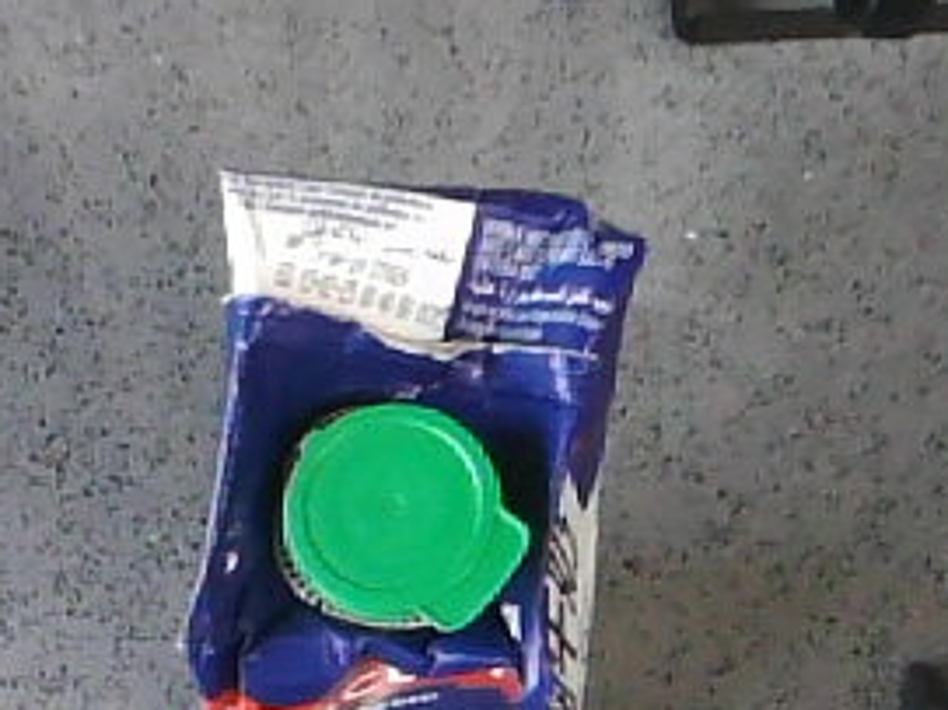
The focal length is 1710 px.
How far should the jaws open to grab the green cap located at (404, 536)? Around 1.3 in, I'd say.
